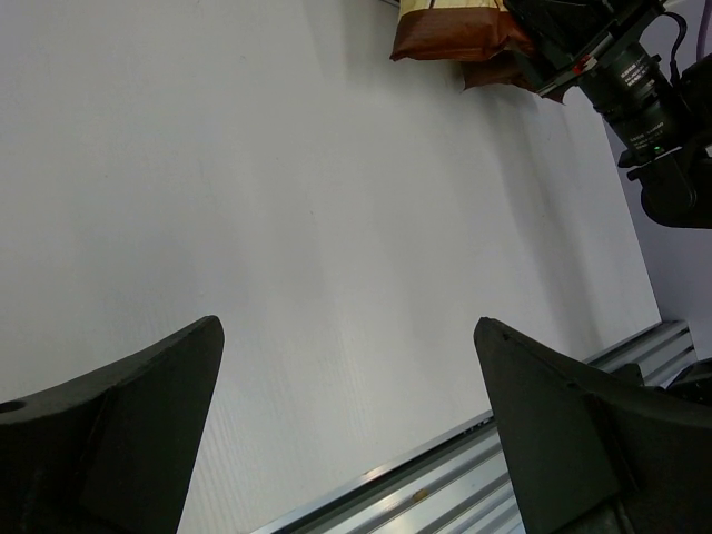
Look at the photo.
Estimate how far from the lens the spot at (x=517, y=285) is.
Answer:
19.2 inches.
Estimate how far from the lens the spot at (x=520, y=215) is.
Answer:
20.3 inches.
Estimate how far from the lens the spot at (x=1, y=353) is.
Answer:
9.1 inches.
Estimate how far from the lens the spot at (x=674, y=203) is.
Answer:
15.3 inches.
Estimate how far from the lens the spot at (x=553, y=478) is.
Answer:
3.7 inches.
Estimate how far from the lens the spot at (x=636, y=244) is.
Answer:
26.4 inches.
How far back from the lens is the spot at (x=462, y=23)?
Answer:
14.3 inches.
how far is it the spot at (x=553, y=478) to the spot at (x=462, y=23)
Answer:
14.7 inches.
